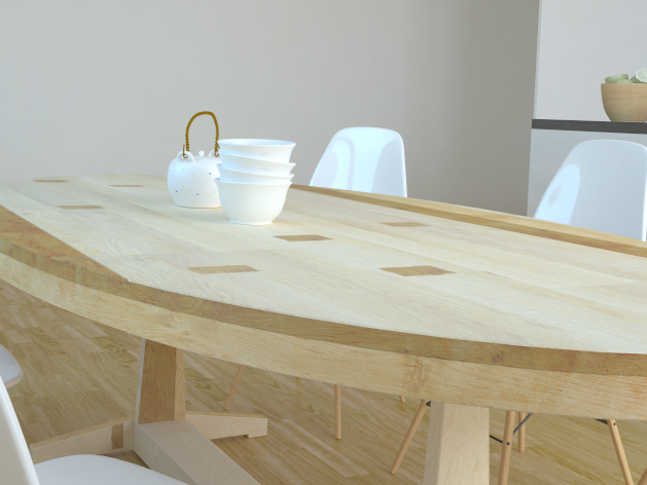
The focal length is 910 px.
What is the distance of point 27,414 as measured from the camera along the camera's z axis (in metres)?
2.75

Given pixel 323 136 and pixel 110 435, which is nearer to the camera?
pixel 110 435

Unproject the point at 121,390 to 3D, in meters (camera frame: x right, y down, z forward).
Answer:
(-0.67, 0.49, 3.03)

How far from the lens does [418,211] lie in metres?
2.11

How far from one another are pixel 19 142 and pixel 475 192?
3.17 meters

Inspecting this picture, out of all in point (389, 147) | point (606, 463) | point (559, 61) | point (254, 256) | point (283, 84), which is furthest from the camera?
point (283, 84)

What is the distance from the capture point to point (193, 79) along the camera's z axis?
17.3 ft

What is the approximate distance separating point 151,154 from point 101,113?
1.26 feet

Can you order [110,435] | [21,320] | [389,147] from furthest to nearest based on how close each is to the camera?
[21,320]
[389,147]
[110,435]

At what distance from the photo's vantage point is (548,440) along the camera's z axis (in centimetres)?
282

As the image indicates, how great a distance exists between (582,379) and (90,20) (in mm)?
4501

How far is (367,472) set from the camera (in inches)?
97.9

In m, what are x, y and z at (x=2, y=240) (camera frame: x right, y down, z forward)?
(-0.51, 0.00, 1.41)

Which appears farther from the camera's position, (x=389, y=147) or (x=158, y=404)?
(x=389, y=147)

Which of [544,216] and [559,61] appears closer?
[544,216]

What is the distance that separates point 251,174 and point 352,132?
152 centimetres

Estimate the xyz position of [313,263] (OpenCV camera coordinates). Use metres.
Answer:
(-0.02, 0.03, 1.32)

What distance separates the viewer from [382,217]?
195 cm

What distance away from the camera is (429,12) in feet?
19.8

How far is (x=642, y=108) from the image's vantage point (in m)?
3.39

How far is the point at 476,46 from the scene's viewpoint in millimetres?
6282

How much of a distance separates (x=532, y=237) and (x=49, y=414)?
1683 mm

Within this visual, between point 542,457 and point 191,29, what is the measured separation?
11.3 feet
